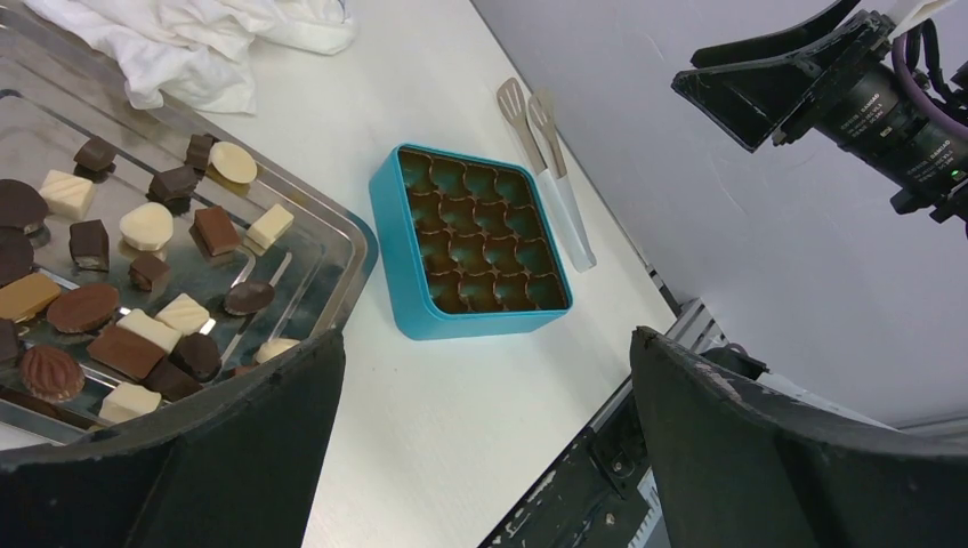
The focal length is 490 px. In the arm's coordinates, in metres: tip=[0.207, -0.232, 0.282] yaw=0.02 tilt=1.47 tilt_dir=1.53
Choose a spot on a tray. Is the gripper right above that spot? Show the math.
Tray: at (62, 107)
Going straight down, the gripper lands at: (264, 479)
Error right in the picture ≈ -0.201 m
Error up in the picture ≈ 0.235 m
Picture right, in the arm's axes = (cos(yaw), sin(yaw)) = (cos(0.02), sin(0.02)) = (1.000, 0.020)
Picture up, in the arm's axes = (-sin(yaw), cos(yaw)) = (-0.020, 1.000)
Move = error right · picture right + error up · picture up = -0.201 · (1.000, 0.020) + 0.235 · (-0.020, 1.000) = (-0.206, 0.231) m
New position = tip + move = (0.207, -0.232) + (-0.206, 0.231) = (0.001, -0.001) m
Distance to move = √((-0.206)² + 0.231²) = 0.310 m
Lined up (within 0.02 m)? 0.310 ≥ 0.02, so no
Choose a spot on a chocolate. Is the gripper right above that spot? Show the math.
Chocolate: at (89, 234)
Going straight down, the gripper lands at: (264, 479)
Error right in the picture ≈ -0.146 m
Error up in the picture ≈ 0.129 m
Picture right, in the arm's axes = (cos(yaw), sin(yaw)) = (cos(0.02), sin(0.02)) = (1.000, 0.020)
Picture up, in the arm's axes = (-sin(yaw), cos(yaw)) = (-0.020, 1.000)
Move = error right · picture right + error up · picture up = -0.146 · (1.000, 0.020) + 0.129 · (-0.020, 1.000) = (-0.149, 0.126) m
New position = tip + move = (0.207, -0.232) + (-0.149, 0.126) = (0.058, -0.106) m
Distance to move = √((-0.149)² + 0.126²) = 0.195 m
Lined up (within 0.02 m)? 0.195 ≥ 0.02, so no
